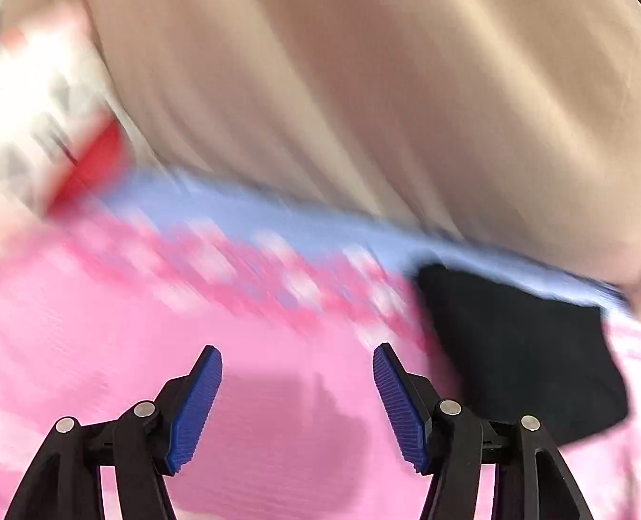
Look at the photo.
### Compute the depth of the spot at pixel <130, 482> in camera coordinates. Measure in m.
0.040 m

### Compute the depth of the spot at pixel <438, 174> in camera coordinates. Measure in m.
0.318 m

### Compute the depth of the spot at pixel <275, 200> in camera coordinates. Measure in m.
0.439 m

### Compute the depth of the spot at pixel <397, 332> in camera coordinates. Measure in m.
0.294 m

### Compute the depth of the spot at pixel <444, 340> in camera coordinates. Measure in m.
0.262 m

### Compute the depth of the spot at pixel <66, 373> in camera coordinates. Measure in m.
0.180 m

